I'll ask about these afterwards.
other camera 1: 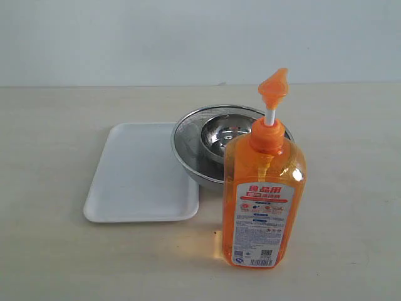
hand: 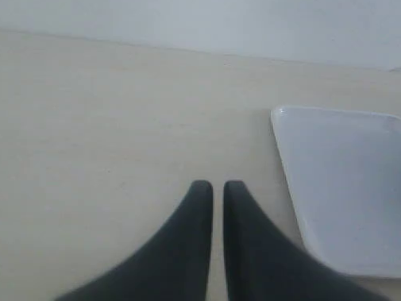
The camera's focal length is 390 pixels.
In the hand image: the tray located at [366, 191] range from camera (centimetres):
40.8
